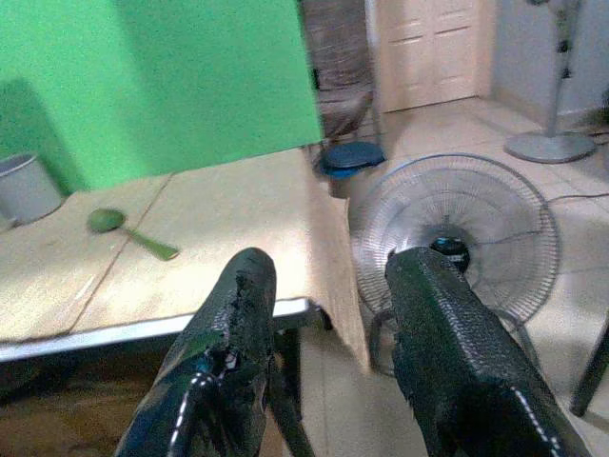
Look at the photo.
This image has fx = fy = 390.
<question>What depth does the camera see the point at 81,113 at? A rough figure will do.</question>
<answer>59 centimeters.</answer>
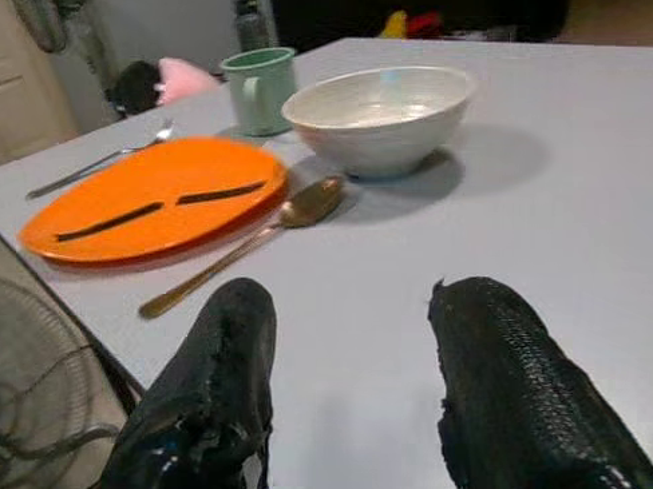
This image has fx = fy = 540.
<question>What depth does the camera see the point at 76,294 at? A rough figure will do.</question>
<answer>39 centimeters.</answer>
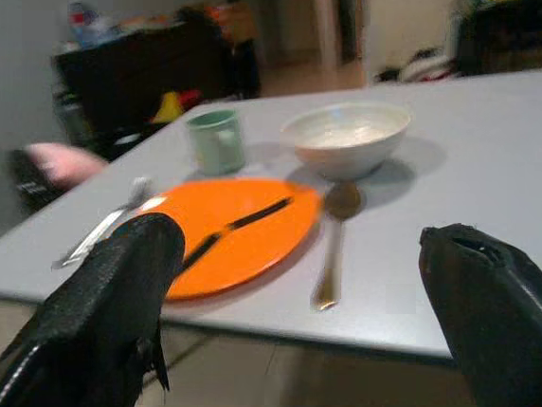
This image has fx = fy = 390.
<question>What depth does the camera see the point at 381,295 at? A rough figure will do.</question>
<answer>32 centimeters.</answer>
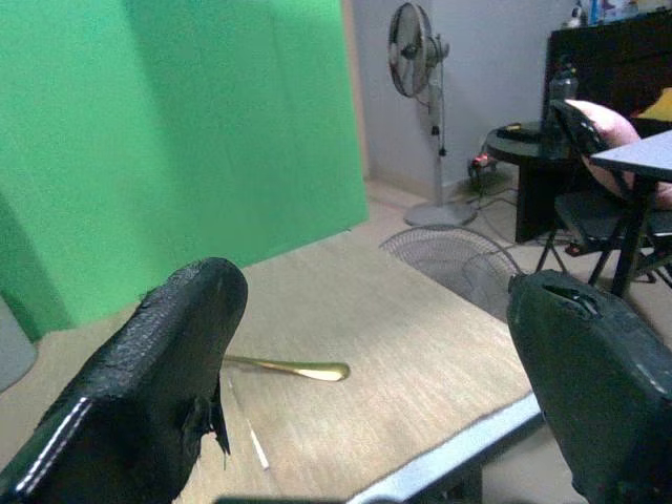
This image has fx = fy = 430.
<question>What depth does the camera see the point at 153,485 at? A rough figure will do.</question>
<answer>7 centimeters.</answer>
